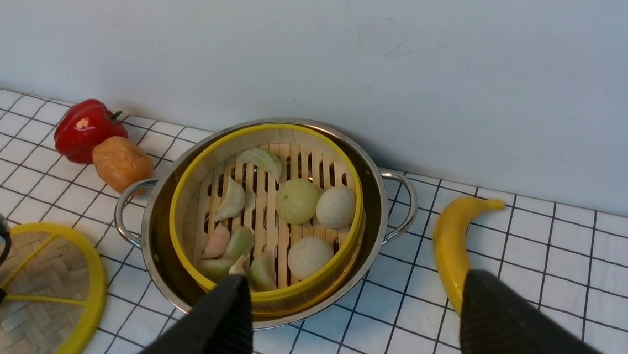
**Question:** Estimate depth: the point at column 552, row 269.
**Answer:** roughly 0.572m

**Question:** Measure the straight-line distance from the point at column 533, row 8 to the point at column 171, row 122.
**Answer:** roughly 0.535m

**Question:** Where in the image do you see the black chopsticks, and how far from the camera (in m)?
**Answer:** I can't tell, because I don't see any black chopsticks.

